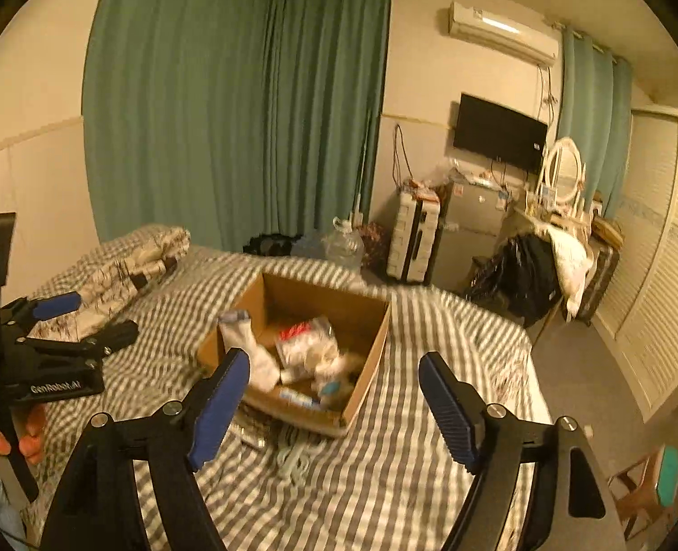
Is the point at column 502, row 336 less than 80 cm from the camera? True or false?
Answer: True.
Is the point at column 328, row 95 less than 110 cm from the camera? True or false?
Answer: False.
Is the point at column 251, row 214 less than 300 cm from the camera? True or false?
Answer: True.
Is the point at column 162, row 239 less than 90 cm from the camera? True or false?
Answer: True.
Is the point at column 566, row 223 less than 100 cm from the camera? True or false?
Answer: False.
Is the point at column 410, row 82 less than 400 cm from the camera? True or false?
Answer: True.
